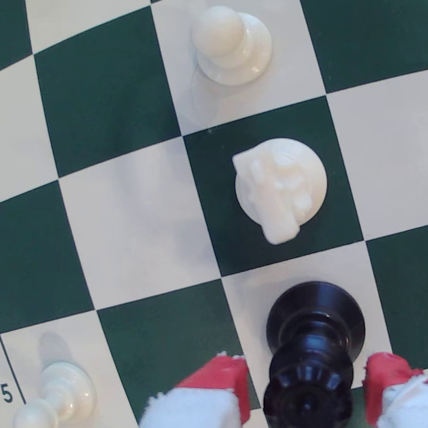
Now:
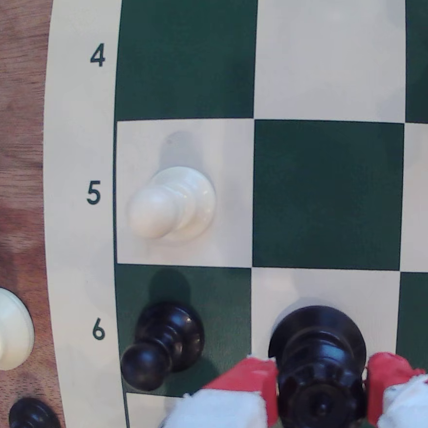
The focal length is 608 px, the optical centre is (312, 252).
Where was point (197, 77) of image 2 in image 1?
[42, 283]
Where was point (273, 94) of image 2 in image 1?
[103, 282]
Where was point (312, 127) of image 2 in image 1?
[144, 304]
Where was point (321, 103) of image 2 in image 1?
[144, 280]
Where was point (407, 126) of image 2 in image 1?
[225, 278]
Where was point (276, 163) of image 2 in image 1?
[127, 342]
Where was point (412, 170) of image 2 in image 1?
[243, 318]
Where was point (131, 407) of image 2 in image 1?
out of view
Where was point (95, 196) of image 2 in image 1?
[9, 395]
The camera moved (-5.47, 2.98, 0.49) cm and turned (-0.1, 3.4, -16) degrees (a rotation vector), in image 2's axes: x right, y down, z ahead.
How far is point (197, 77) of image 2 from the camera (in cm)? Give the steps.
In image 1: (42, 283)
Lens distortion: too large to triangulate
Depth: about 14.3 cm
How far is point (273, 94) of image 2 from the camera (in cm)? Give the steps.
In image 1: (103, 282)
Lens distortion: too large to triangulate
Depth: about 14.3 cm
